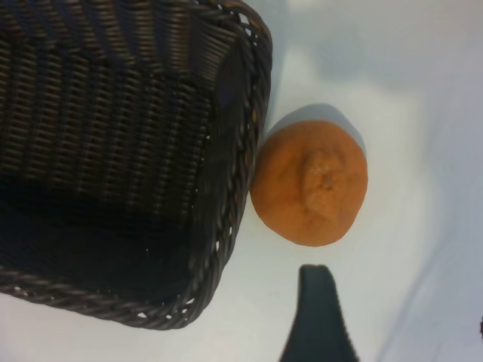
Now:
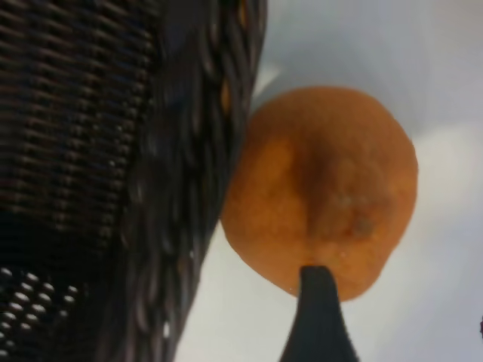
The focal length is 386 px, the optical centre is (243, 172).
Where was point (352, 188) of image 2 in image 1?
[321, 164]
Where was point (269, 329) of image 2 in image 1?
[289, 281]
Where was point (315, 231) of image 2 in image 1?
[304, 190]
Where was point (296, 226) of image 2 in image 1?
[294, 191]
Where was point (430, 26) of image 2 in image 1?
[367, 83]
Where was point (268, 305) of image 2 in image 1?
[287, 264]
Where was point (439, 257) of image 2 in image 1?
[399, 227]
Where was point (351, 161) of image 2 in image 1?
[320, 151]
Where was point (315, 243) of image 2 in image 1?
[304, 197]
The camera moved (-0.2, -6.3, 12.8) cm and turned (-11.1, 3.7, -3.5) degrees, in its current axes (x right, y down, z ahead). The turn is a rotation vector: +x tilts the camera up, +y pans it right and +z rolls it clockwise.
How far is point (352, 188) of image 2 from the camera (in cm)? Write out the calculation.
Match in image 1: (321, 164)
Lens distortion: small
Corrected for the turn = (321, 164) rotated by (11.1, -3.7, 3.5) degrees = (299, 93)
Disparity in y = 93 - 188 = -95 px
Pixels from centre = 93 - 172 = -79 px
Depth = (focal length × move down - pixels from centre × move ahead) / disparity = (386 × (-6.3) - (-79) × 12.8) / (-95) = (-2431.8 - (-1011.2)) / (-95) = -1420.6 / (-95) = 15.0 cm
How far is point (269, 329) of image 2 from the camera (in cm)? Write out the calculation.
Match in image 1: (289, 281)
Lens distortion: small
Corrected for the turn = (289, 281) rotated by (11.1, -3.7, 3.5) degrees = (258, 205)
Disparity in y = 205 - 329 = -124 px
Pixels from centre = 205 - 172 = 33 px
Depth = (focal length × move down - pixels from centre × move ahead) / disparity = (386 × (-6.3) - 33 × 12.8) / (-124) = (-2431.8 - 422.4) / (-124) = -2854.2 / (-124) = 23.0 cm
